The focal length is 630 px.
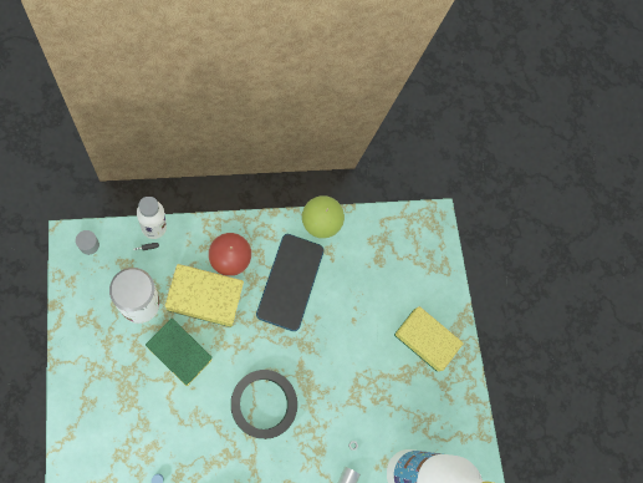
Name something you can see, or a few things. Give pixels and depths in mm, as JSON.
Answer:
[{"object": "sponge", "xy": [428, 339], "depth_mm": 1051}, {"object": "phone", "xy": [290, 283], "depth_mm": 1055}, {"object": "bottle", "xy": [152, 218], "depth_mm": 957}, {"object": "cylinder", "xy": [87, 242], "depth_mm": 988}]

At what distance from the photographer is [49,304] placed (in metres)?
0.98

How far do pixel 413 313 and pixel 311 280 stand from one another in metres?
0.18

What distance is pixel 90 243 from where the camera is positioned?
98.9cm

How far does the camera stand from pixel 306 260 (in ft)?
3.51

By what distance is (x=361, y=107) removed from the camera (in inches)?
57.99

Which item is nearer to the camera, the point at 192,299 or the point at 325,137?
the point at 192,299

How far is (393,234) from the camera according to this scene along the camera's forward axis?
1.12 m

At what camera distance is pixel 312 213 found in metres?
1.04

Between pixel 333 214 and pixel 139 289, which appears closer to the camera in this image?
pixel 139 289

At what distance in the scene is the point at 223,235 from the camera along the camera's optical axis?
100.8 centimetres

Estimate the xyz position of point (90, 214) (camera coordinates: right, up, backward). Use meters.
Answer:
(-0.635, 0.073, -1.667)

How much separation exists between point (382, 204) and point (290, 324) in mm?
275

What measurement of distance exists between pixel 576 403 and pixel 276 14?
4.309 feet

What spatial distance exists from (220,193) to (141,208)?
2.680 feet

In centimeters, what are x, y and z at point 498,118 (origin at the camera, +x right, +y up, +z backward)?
(53.6, 37.5, -197.4)

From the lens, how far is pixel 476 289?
71.17 inches
